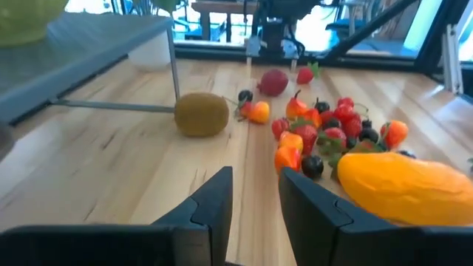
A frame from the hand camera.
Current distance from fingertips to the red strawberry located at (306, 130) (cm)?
19.9 cm
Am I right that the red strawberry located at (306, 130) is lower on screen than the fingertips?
no
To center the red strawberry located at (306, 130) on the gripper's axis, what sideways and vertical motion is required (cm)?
right 7.2 cm, then down 3.9 cm
